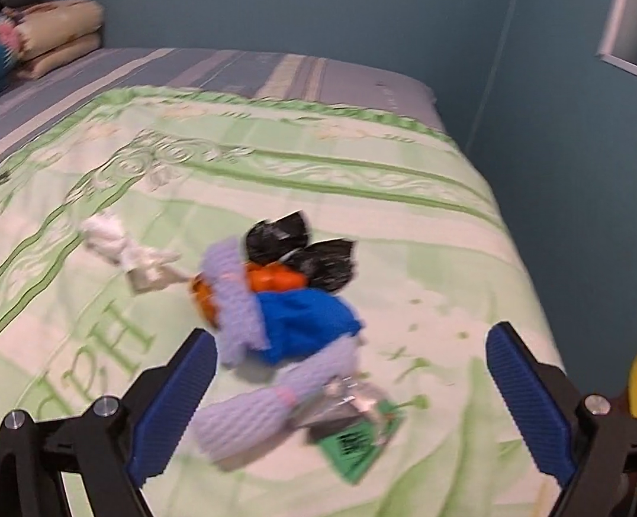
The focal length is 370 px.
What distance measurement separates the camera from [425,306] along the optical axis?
38.3 cm

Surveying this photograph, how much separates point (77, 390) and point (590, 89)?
1.229 meters

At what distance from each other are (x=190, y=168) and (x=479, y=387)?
0.518 m

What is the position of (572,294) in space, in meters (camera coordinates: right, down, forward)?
(0.653, 0.107, 0.774)

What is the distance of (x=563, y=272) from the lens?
0.829 metres

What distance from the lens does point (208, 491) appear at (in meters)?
0.219

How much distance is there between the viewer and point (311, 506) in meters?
0.219

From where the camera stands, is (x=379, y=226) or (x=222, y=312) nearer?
(x=222, y=312)

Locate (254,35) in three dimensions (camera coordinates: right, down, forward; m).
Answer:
(-0.327, -1.053, 1.482)

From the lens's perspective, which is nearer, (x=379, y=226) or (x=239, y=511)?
(x=239, y=511)

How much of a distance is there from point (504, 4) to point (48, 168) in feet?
5.921

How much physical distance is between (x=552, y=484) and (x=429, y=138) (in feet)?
2.274

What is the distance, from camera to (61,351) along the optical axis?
11.28 inches

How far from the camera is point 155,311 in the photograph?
0.348 m

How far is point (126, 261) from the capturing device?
1.168 feet

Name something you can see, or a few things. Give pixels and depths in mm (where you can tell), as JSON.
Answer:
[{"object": "orange scrap", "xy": [273, 276], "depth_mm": 362}, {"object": "green quilt", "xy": [440, 245], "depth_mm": 460}, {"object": "green packet", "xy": [353, 445], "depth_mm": 248}, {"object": "white tissue", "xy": [118, 241], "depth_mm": 389}, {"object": "bed", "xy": [292, 107]}]

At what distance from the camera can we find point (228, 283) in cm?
31.3

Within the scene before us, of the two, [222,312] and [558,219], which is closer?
[222,312]
